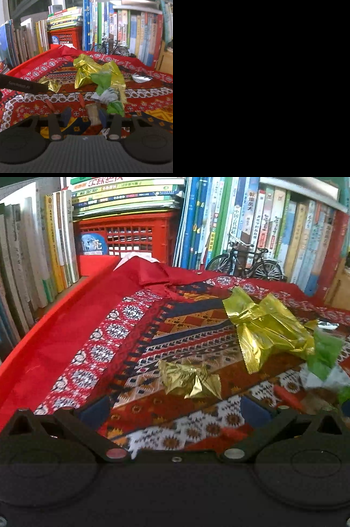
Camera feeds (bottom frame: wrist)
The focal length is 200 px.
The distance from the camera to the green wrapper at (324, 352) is 7 inches.
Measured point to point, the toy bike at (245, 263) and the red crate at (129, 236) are 10 inches apart.
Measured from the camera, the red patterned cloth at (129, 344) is 10 inches away.
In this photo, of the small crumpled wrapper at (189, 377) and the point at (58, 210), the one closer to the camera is the small crumpled wrapper at (189, 377).
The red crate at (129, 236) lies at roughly 14 inches from the camera.
